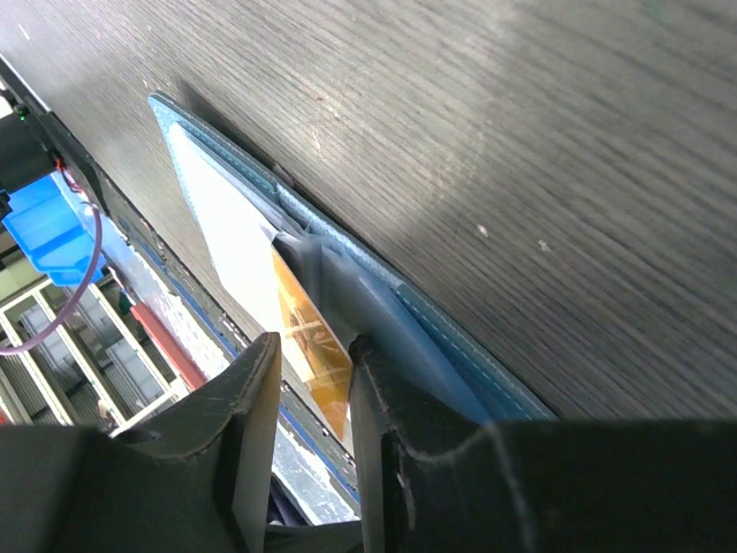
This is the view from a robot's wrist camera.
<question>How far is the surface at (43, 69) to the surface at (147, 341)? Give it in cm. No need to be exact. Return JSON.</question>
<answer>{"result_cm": 395}</answer>
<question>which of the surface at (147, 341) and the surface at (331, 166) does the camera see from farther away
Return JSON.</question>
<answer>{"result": "surface at (147, 341)"}</answer>
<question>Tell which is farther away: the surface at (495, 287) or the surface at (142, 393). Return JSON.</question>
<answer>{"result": "surface at (142, 393)"}</answer>
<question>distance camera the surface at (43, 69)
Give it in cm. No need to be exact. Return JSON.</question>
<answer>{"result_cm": 32}</answer>
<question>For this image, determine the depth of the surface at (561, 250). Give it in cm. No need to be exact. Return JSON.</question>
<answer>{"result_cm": 8}</answer>
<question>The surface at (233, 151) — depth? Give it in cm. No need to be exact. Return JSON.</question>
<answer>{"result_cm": 14}</answer>
